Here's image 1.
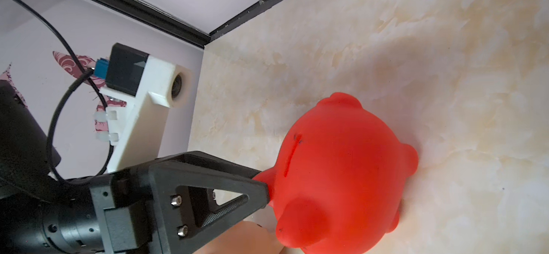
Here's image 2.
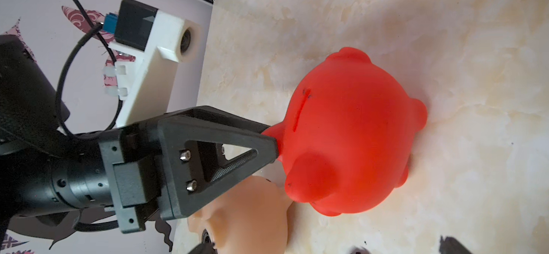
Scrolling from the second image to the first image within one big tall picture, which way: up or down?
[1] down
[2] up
2
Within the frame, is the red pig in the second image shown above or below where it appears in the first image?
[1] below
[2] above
2
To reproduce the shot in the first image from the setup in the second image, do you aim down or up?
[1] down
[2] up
2
